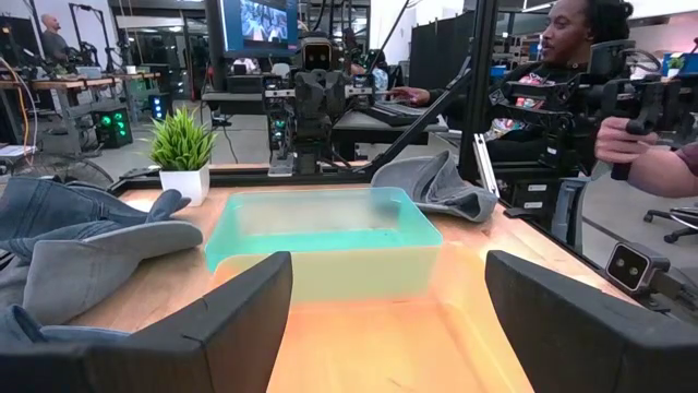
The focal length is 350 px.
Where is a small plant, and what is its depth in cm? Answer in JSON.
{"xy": [182, 143], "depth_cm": 59.3}
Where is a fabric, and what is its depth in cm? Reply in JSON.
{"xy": [425, 176], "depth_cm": 69.3}
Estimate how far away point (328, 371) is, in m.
0.299
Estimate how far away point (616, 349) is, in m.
0.060
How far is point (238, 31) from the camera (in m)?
1.118
